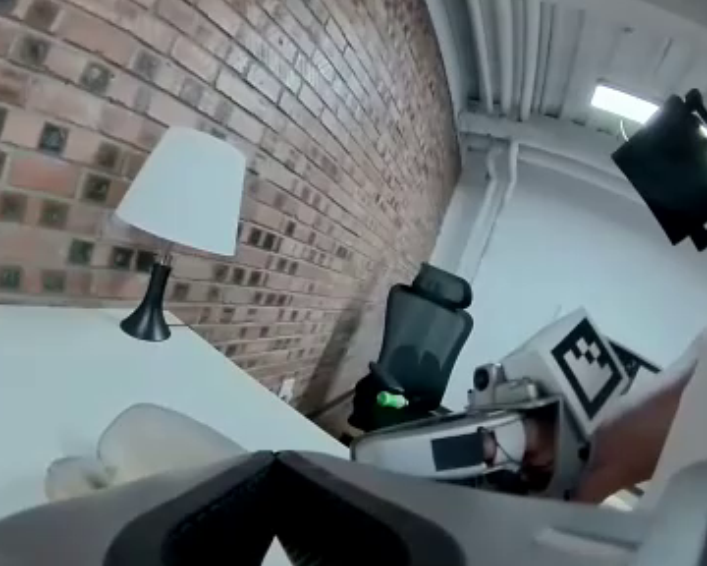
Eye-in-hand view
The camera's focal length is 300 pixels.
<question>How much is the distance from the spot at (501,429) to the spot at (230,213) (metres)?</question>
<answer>Looks like 0.448 m.</answer>
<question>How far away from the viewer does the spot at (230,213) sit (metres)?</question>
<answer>Around 0.447 m.</answer>
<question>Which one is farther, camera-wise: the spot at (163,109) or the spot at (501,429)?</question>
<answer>That's the spot at (163,109).</answer>
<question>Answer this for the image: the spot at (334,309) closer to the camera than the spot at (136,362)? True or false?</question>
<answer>false</answer>
